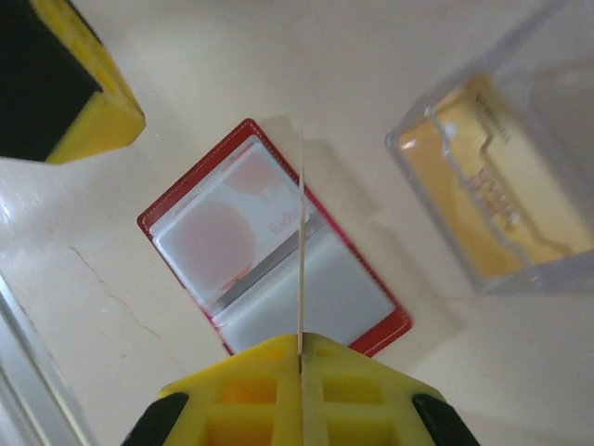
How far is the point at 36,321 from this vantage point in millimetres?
268

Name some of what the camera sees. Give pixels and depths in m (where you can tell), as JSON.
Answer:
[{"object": "clear shallow tray", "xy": [483, 269]}, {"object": "yellow card", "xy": [487, 190], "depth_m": 0.171}]

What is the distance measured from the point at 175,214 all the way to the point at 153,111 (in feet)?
0.242

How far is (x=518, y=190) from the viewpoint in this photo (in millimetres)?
160

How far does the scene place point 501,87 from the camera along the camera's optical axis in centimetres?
15.3

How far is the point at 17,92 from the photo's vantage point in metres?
0.111

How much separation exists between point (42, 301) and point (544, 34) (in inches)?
14.37

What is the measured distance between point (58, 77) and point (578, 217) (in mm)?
197

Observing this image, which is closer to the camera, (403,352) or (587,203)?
(587,203)

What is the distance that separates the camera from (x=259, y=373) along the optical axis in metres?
0.071

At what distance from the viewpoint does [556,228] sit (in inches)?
6.04

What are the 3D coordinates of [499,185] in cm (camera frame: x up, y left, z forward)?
(1.7, -9.4, 16.6)

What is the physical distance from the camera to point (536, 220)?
15.9 cm

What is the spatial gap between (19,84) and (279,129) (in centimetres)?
13.8

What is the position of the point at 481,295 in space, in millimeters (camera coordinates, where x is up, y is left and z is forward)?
(-39, -102, 199)

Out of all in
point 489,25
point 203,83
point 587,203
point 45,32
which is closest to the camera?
point 45,32

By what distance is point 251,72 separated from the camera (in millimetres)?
230

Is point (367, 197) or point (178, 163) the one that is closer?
point (367, 197)
